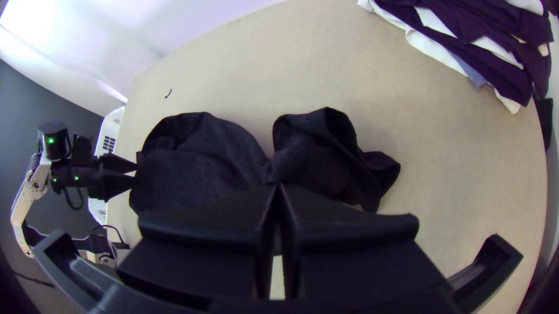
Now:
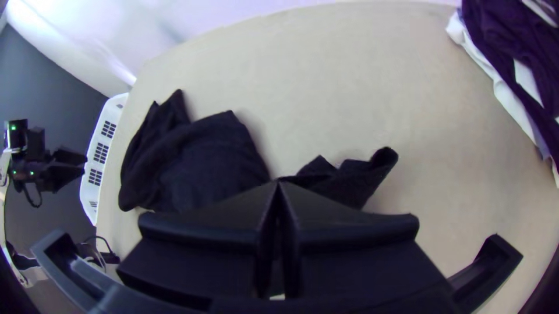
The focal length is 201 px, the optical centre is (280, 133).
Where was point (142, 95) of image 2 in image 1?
[137, 106]
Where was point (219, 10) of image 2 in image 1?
[190, 25]
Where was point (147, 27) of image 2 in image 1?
[132, 47]
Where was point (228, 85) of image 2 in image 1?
[201, 82]
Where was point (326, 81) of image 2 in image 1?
[266, 65]
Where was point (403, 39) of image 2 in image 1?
[324, 21]
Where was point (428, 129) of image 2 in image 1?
[340, 82]
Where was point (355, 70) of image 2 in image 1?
[285, 52]
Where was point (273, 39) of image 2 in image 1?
[230, 43]
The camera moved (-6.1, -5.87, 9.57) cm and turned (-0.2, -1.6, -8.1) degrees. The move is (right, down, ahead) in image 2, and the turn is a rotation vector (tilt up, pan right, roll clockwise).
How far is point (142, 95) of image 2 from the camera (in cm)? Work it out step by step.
Same point in image 1: (137, 106)
Lens distortion: too large to triangulate
Depth ≈ 51.4 cm
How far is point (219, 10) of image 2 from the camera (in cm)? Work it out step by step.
Same point in image 1: (190, 25)
Lens distortion: too large to triangulate
Depth ≈ 47.7 cm
